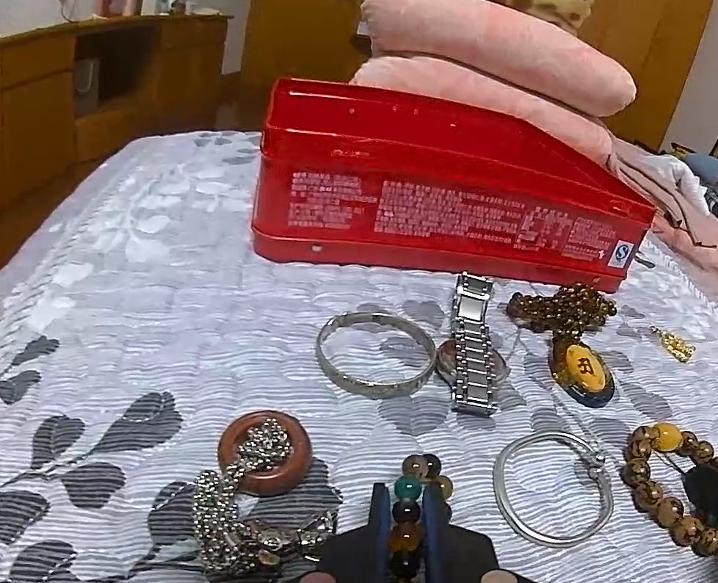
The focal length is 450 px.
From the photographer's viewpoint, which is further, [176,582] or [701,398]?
[701,398]

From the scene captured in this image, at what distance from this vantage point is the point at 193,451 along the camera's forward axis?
0.426 ft

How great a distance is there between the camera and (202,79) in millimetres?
2398

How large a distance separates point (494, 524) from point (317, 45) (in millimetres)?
4054

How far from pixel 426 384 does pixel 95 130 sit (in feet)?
6.394

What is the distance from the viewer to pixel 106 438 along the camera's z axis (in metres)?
0.127

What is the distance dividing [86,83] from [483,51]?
1.559 meters

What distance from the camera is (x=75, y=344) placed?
0.523 feet

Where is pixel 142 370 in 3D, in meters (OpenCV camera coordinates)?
(-0.082, 0.026, 0.155)

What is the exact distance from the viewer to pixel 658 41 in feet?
8.250

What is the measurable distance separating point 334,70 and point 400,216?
3.847 metres

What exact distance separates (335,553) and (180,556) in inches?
1.98

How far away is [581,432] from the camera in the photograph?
16.2 centimetres

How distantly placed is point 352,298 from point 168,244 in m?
0.109

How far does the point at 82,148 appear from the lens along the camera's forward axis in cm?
154.8

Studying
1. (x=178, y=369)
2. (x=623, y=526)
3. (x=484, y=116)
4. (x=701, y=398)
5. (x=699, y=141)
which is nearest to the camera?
(x=623, y=526)

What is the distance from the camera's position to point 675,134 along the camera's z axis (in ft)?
8.919

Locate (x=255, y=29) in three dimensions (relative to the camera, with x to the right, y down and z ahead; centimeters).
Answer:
(-96.2, -238.5, 348.1)

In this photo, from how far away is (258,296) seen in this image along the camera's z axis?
0.204 meters

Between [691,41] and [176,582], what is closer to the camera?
[176,582]

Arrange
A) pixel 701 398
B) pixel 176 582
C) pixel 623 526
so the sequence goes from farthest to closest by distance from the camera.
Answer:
pixel 701 398 → pixel 623 526 → pixel 176 582

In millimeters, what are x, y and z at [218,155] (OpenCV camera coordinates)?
(-123, -122, 371)

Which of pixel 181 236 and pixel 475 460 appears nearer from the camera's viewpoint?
pixel 475 460
